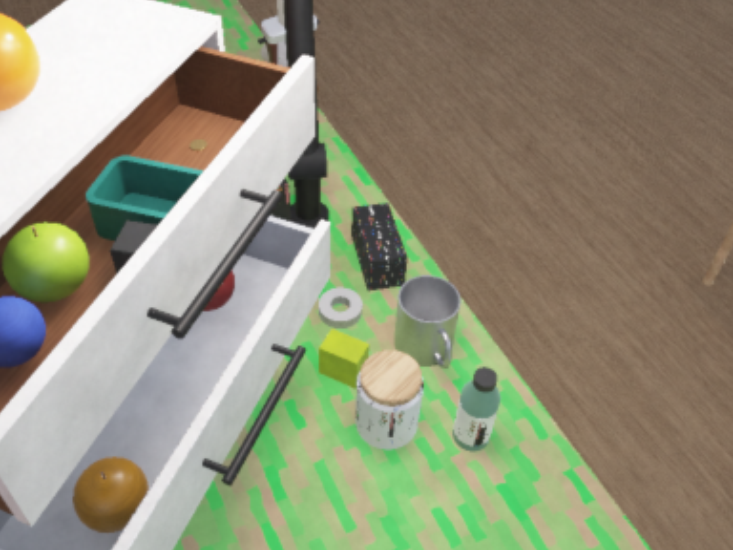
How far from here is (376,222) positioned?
1.258m

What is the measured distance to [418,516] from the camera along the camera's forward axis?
3.266 feet

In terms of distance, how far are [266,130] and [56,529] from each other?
429mm

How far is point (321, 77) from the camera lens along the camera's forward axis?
282.8 cm

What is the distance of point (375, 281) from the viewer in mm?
1235

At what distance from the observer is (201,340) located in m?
0.886

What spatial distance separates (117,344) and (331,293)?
2.248 ft

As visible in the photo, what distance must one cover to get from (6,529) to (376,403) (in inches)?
17.51

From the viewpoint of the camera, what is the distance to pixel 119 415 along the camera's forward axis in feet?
2.678

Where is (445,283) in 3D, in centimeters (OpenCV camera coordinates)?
(11.7, 1.2, 113.2)

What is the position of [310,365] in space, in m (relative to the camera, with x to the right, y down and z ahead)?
(-0.085, 0.135, 1.147)

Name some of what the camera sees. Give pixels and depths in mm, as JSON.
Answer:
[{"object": "ball", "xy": [6, 333], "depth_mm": 558}, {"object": "box", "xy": [378, 247], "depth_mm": 1219}, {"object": "block", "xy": [342, 358], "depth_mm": 1081}, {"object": "jar", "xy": [388, 400], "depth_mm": 970}]

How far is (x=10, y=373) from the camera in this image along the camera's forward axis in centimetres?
59.0

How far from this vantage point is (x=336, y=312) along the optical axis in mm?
1193
